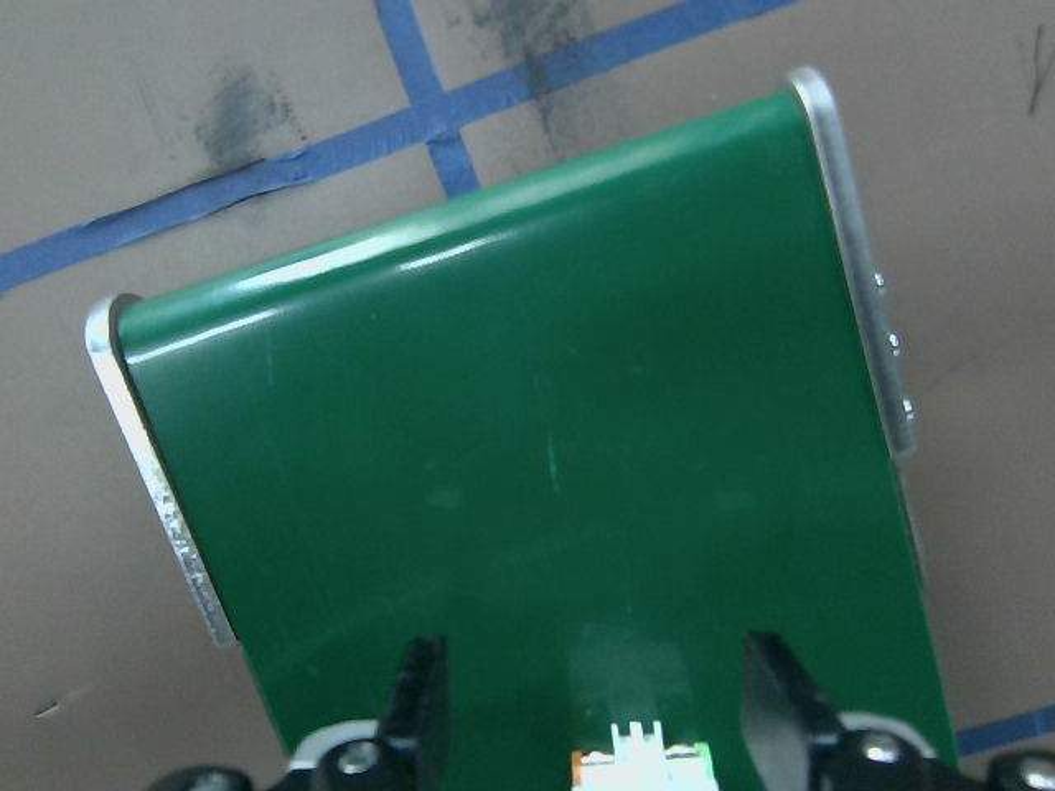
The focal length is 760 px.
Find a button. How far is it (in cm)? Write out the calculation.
Pixel: (638, 753)
Edge pixels: (581, 755), (709, 755)
Size in pixels = 709 − 581 = 128 px
Physical size ≈ 2.9 cm
Depth = focal length × physical size ÷ size in pixels = 760 × 2.9 ÷ 128 = 17.2 cm
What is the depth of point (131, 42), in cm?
21.8
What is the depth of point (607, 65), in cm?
21.4
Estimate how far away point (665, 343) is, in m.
0.159
